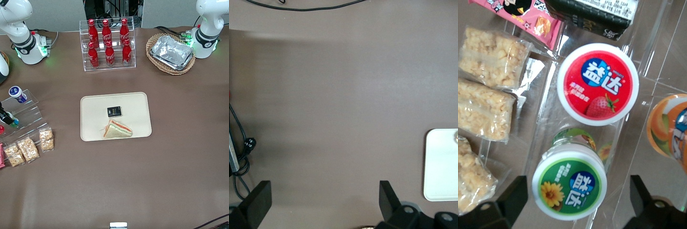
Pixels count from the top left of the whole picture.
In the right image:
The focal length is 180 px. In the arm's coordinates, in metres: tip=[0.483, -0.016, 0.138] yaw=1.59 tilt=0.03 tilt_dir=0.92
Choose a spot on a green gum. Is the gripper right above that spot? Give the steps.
Green gum: at (569, 187)
Where the gripper would land: (580, 177)
Error right in the picture ≈ -0.007 m
Error up in the picture ≈ 0.005 m, ignoring height (the point only appears below the landing spot because of the viewpoint)
Picture right, in the arm's axes = (cos(yaw), sin(yaw)) = (cos(1.59), sin(1.59)) = (-0.019, 1.000)
Picture up, in the arm's axes = (-sin(yaw), cos(yaw)) = (-1.000, -0.019)
Move = error right · picture right + error up · picture up = -0.007 · (-0.019, 1.000) + 0.005 · (-1.000, -0.019) = (-0.005, -0.007) m
Target = tip + move = (0.483, -0.016) + (-0.005, -0.007) = (0.478, -0.023) m
Distance to move = √((-0.005)² + (-0.007)²) = 0.009 m
Lined up (within 0.02 m)? 0.009 < 0.02, so yes
